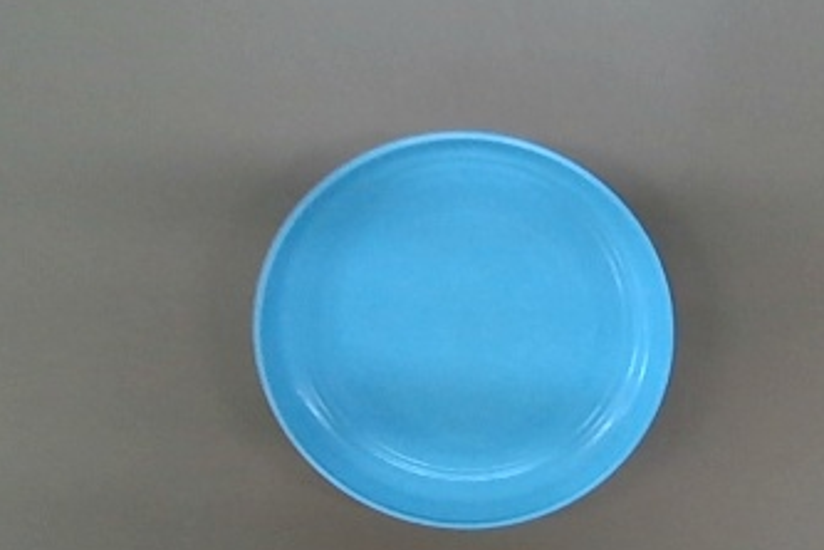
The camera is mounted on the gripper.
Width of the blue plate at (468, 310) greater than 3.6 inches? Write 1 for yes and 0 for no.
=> 1
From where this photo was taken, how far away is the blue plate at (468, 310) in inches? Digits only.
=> 18.4
